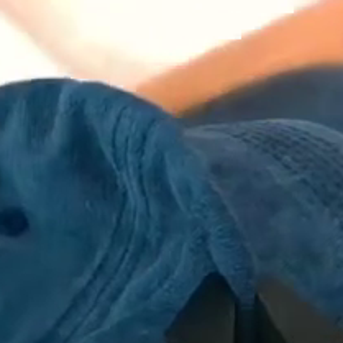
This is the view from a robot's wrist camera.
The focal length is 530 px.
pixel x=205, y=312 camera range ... 8.3 centimetres
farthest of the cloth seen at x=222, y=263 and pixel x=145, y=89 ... pixel x=145, y=89
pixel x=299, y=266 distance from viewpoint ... 11.1 centimetres
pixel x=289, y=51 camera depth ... 29.6 centimetres
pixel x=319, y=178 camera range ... 12.9 centimetres
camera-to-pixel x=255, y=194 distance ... 12.0 centimetres
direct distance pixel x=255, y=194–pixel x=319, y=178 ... 2.0 centimetres
